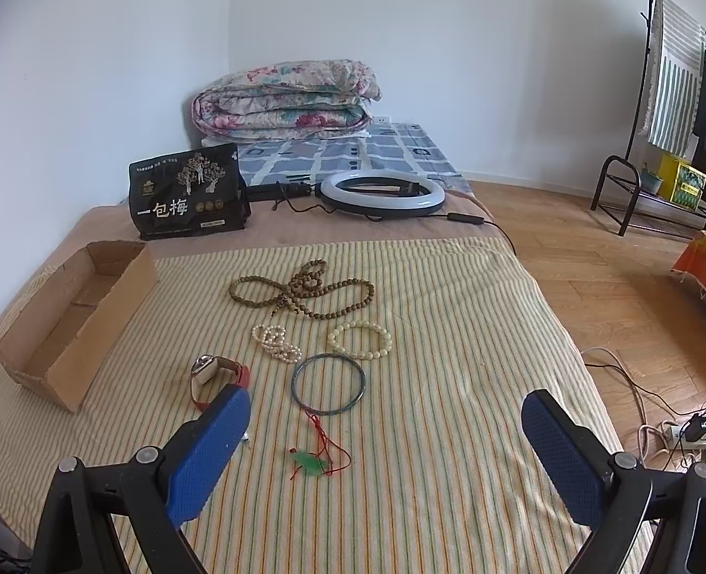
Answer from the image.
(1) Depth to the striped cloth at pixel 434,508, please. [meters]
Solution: 0.202
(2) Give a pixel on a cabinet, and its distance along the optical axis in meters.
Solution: No cabinet in view
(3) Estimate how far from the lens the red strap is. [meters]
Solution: 0.310
